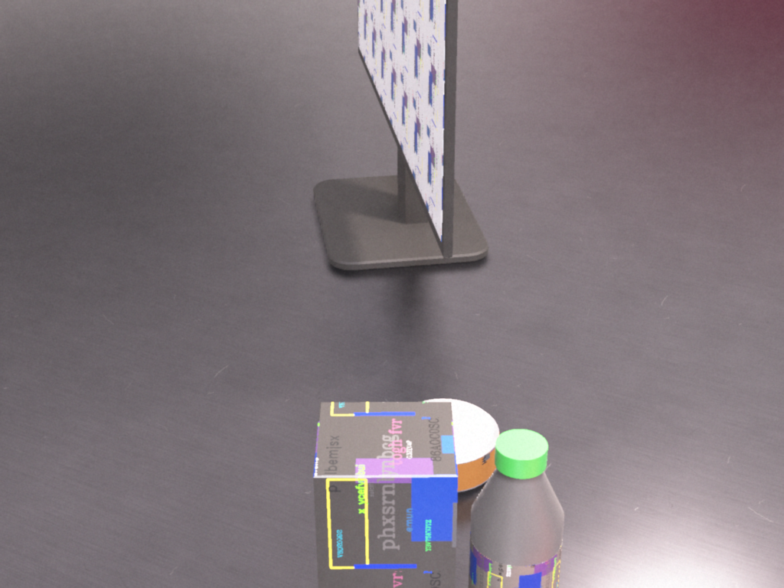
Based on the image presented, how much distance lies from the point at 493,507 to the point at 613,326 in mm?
471

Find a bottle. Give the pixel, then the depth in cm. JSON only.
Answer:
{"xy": [517, 519], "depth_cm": 68.4}

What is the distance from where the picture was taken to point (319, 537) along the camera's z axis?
0.622m

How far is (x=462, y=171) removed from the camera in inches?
57.32

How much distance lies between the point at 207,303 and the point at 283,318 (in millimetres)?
82

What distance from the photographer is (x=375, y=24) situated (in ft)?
4.409

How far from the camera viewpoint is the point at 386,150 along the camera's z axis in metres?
1.516

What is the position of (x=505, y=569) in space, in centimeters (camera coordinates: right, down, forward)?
(6.6, 16.0, 69.6)

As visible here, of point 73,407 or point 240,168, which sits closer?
point 73,407

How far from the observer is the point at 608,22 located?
2.011m

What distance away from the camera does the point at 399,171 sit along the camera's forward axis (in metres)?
1.317

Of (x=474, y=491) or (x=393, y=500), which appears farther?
(x=474, y=491)

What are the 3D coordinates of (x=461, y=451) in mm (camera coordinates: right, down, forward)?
(52, 118, 897)

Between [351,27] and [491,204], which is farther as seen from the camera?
[351,27]

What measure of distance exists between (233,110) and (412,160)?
1.838 ft

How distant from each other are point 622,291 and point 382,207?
0.982 ft

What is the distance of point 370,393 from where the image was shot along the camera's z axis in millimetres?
1030

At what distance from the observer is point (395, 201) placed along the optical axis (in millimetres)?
1354
